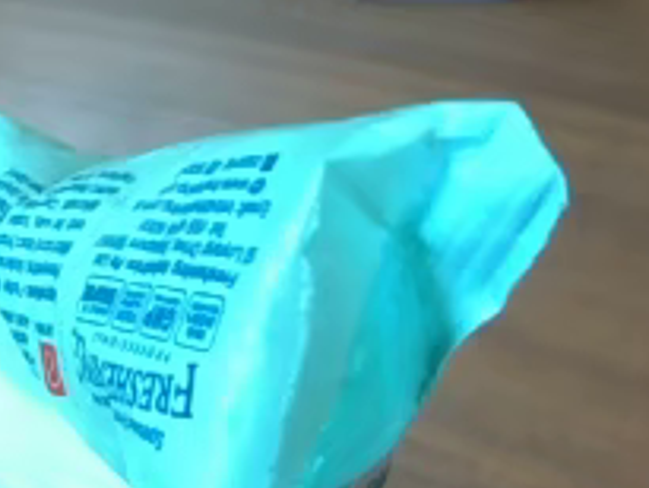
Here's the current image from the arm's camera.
Work out how far the spot at pixel 508,334 is from the camera's viewpoint. In centimetres, please. Approx. 39.5 centimeters
which of the spot at pixel 26,264 and the spot at pixel 511,26 does the camera see from farther away The spot at pixel 511,26
What depth does the camera see the spot at pixel 26,299 at? In centimetres, please. Approx. 11.8 centimeters
Tell me the distance from the viewpoint to the spot at pixel 631,131. In centimetres, please. Approx. 40.5 centimeters
Going by depth from the camera, is the spot at pixel 587,397 the nearer one relative to the spot at pixel 416,207? Answer yes or no. No
What's the distance between the spot at pixel 416,207 and the spot at pixel 631,131? In centimetres, please. Approx. 32.8 centimeters
